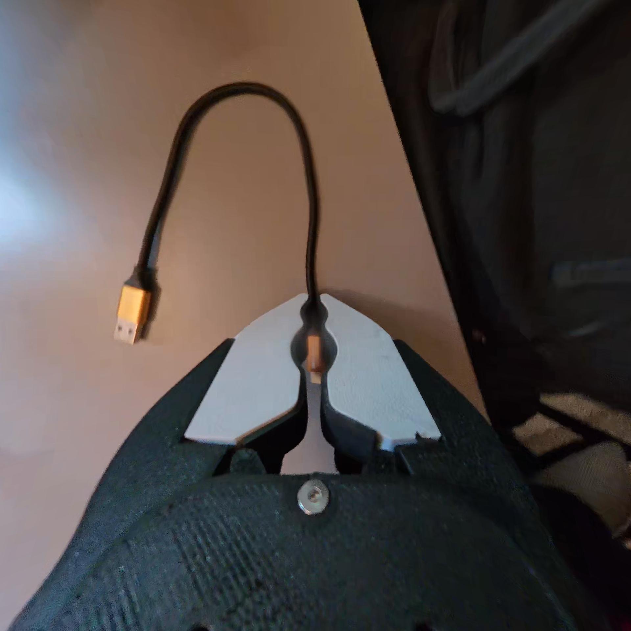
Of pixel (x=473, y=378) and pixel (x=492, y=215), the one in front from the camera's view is pixel (x=492, y=215).
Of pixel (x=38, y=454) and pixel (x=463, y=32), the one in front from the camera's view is pixel (x=463, y=32).
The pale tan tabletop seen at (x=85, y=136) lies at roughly 13.3 centimetres from the camera.
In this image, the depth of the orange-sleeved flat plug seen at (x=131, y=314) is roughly 13.9 centimetres.
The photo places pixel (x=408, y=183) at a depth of 14.6 centimetres.
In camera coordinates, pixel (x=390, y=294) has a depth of 15.3 centimetres.
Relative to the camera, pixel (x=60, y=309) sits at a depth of 14.2 centimetres.
